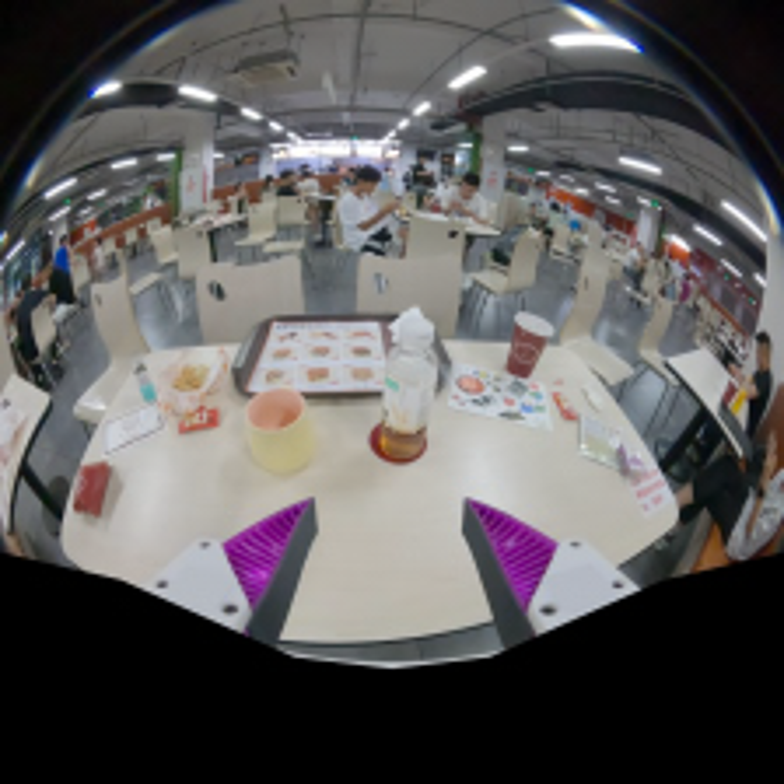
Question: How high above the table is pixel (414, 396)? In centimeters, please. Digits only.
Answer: 12.7

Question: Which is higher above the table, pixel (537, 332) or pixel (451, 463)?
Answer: pixel (537, 332)

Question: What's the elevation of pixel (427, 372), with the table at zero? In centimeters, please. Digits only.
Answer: 15.7

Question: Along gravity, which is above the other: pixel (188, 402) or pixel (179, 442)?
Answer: pixel (188, 402)

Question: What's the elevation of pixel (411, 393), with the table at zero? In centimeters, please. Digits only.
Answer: 13.3

